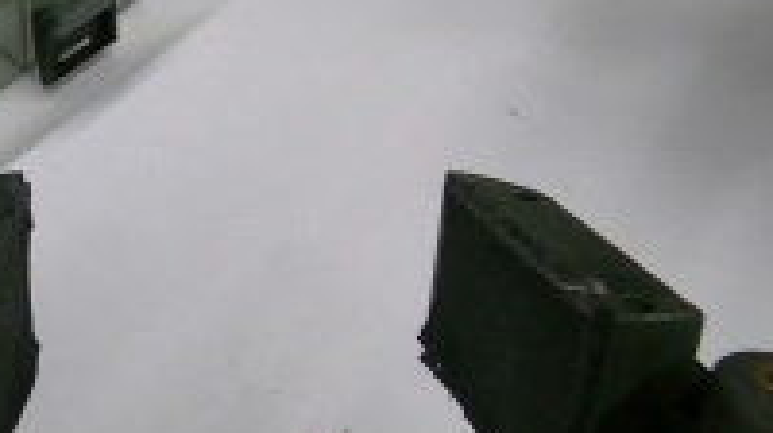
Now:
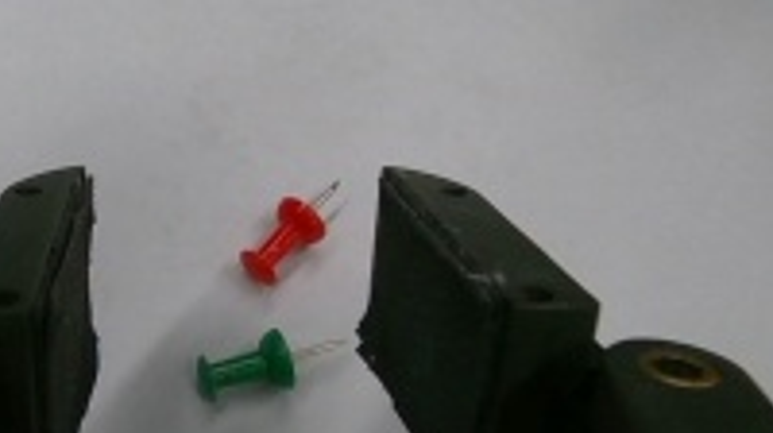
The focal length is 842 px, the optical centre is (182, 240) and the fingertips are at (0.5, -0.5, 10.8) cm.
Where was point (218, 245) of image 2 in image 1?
out of view
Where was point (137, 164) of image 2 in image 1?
[187, 409]
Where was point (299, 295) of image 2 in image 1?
out of view
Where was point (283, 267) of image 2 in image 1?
out of view
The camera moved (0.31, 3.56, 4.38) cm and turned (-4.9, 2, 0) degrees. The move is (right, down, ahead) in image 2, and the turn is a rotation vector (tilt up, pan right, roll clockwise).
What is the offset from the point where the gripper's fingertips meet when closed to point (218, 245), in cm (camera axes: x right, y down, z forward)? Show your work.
In image 1: out of view, so can't triangulate
Depth ≈ 13.9 cm
Right of the camera = (x - centre x) · depth / focal length = (218 - 182) · 13.9 / 842 = 0.6 cm
Down from the camera = (y - centre y) · depth / focal length = (245 - 240) · 13.9 / 842 = 0.1 cm
From the fingertips = (right, down, depth) - fingertips = (0.6, 0.1, 13.9) - (0.5, -0.5, 10.8) = (0.1, 0.6, 3.1) cm
Would closing now pinch that exact spot? no
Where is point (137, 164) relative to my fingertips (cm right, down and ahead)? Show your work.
In image 1: (187, 409)
Lens distortion: small
Corrected for the turn = (187, 409) rotated by (4.9, -2, 0) degrees = (158, 335)
Disparity in y = 335 - 164 = 171 px
Pixels from centre = 335 - 240 = 95 px
Depth = (focal length · move down - pixels from centre · move ahead) / disparity = (842 · 3.56 - 95 · 4.38) / 171 = (2997.52 - 416.1) / 171 = 2581.42 / 171 = 15.1 cm
Right of the camera = (x - centre x) · depth / focal length = (137 - 182) · 15.1 / 842 = -0.8 cm
Down from the camera = (y - centre y) · depth / focal length = (164 - 240) · 15.1 / 842 = -1.4 cm
From the fingertips = (right, down, depth) - fingertips = (-0.8, -1.4, 15.1) - (0.5, -0.5, 10.8) = (-1.3, -0.9, 4.3) cm
Would closing now pinch that exact spot? no
